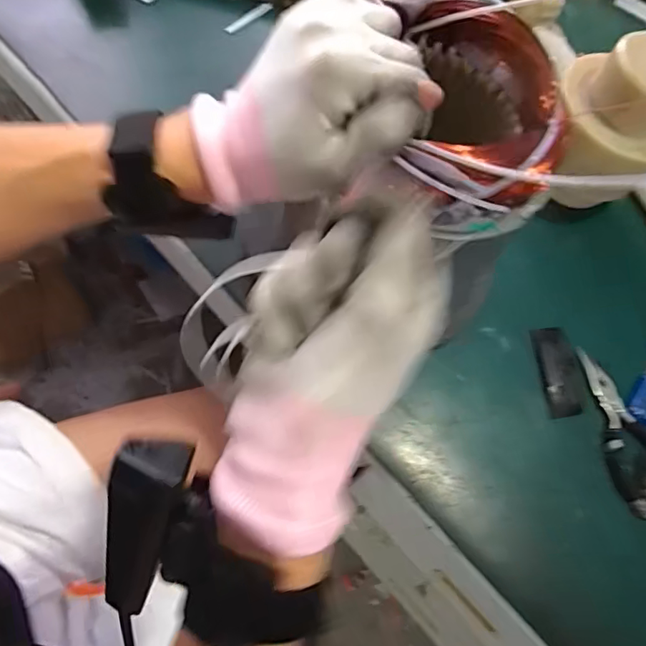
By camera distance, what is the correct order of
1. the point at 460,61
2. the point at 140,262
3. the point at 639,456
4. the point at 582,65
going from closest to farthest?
the point at 460,61 → the point at 639,456 → the point at 582,65 → the point at 140,262

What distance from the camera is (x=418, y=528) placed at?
63.9 cm

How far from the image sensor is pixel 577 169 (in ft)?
1.369

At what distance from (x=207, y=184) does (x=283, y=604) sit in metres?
0.192

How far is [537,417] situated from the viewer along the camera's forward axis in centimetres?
39.2

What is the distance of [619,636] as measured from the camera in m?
0.332

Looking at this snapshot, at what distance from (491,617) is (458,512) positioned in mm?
299

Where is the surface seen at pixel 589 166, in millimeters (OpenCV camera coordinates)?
(213, -125, 410)

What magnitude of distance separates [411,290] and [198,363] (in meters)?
0.114

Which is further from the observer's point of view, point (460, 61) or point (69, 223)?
point (460, 61)

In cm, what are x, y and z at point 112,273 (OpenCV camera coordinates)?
(-44.4, -10.4, 112.3)

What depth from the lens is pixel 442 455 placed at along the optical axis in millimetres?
372

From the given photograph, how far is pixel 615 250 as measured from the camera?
46.6 centimetres

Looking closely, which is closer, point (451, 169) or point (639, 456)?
point (451, 169)

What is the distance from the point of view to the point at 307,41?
22.5 centimetres

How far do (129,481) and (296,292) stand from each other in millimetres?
105

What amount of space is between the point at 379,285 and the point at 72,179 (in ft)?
0.559

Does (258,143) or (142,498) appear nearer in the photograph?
(142,498)

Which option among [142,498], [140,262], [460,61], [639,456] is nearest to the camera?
[142,498]

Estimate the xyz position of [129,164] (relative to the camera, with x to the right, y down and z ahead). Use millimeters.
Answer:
(-93, -76, 255)

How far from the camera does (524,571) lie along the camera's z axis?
344 millimetres

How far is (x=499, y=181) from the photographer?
0.817ft

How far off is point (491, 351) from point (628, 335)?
13.1cm
